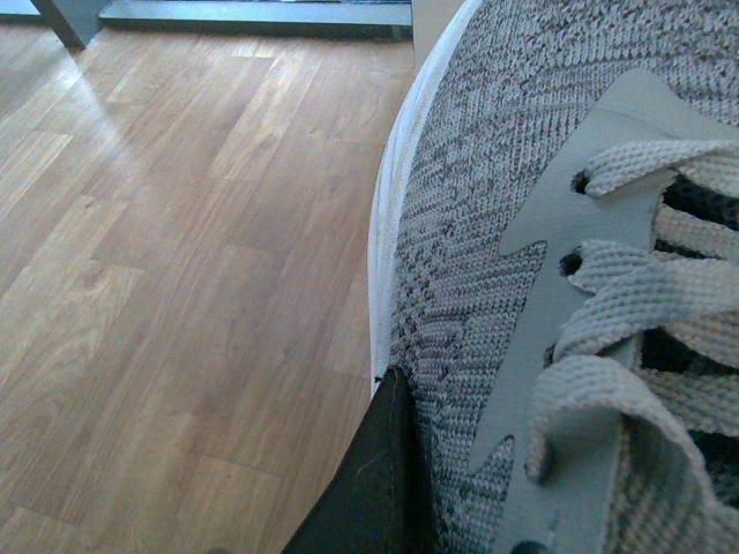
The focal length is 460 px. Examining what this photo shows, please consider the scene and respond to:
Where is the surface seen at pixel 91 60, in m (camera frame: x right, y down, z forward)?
(-0.659, -0.531, 1.085)

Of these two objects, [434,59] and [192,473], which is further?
[192,473]

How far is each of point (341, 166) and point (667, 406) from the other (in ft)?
2.426

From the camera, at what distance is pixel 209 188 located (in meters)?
0.789

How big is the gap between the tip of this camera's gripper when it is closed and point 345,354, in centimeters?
48.6

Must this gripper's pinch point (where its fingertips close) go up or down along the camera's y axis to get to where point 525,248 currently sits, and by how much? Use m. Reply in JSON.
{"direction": "up", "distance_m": 0.027}

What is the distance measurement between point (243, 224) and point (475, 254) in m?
0.690

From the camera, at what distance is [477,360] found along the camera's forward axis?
74 mm

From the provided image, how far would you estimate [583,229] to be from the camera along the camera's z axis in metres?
0.070

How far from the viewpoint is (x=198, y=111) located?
35.95 inches

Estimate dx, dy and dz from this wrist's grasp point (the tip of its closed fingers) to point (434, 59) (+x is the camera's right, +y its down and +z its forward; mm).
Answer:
(9, -84, 26)

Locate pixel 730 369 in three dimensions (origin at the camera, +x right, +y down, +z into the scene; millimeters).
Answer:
(48, 11, 61)

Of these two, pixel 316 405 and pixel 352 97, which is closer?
pixel 316 405

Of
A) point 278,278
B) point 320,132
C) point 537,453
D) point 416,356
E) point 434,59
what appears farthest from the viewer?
point 320,132

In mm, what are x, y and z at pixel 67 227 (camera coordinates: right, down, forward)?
(-523, -97, 793)

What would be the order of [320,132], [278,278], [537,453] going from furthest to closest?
[320,132] > [278,278] > [537,453]

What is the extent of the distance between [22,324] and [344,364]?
0.505 metres

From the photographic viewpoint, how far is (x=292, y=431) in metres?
0.540

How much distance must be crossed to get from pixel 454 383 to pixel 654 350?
0.030 meters

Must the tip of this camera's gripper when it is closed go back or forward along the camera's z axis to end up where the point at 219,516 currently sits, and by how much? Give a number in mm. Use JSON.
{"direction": "forward", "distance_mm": 401}

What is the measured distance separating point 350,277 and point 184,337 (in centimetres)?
24.4

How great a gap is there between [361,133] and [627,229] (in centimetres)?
78.3

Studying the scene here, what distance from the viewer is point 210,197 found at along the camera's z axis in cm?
77.6

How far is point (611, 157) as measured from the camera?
0.229ft

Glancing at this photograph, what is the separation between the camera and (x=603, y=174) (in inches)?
2.75

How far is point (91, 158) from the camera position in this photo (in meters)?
0.890
